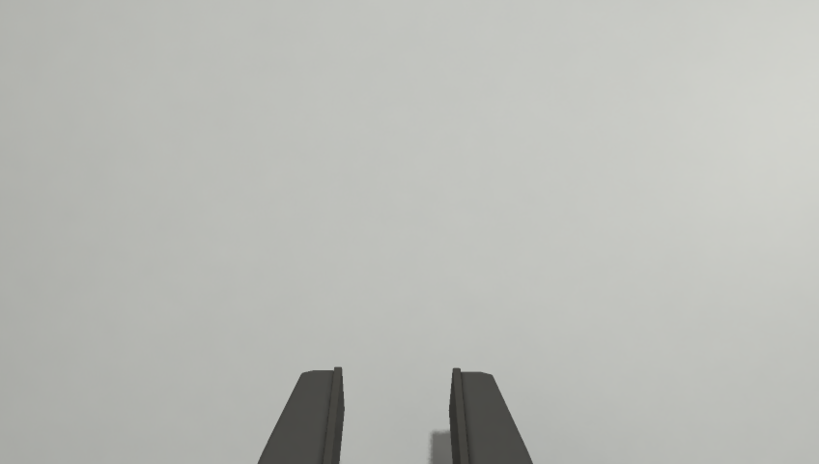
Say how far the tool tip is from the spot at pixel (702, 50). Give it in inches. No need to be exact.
3 inches
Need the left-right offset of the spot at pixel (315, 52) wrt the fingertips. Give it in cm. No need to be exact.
2 centimeters left
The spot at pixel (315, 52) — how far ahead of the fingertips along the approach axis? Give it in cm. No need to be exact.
8 centimeters
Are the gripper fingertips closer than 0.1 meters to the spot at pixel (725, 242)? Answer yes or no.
Yes
